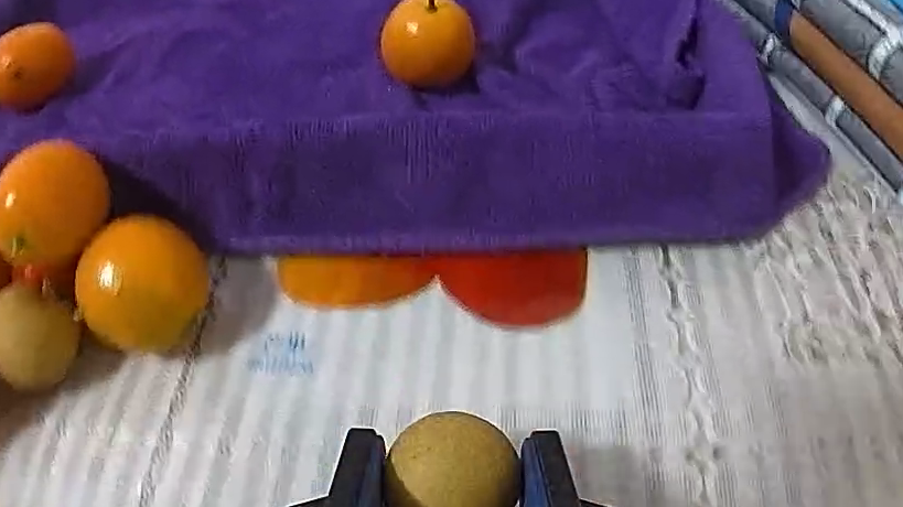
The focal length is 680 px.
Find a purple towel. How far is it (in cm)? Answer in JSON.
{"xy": [234, 97], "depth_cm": 23.3}
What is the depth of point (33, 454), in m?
0.144
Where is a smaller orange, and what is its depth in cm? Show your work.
Position in the image: (425, 43)
Endpoints: (380, 40), (474, 40)
Apparent size = 474 - 380 = 94 px
Real size ≈ 3.1 cm
Depth = focal length · real size / apparent size = 680 · 3.1 / 94 = 22.4 cm
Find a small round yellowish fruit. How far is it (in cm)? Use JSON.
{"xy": [32, 331], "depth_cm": 14.6}
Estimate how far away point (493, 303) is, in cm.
17.1
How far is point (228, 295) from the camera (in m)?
0.177
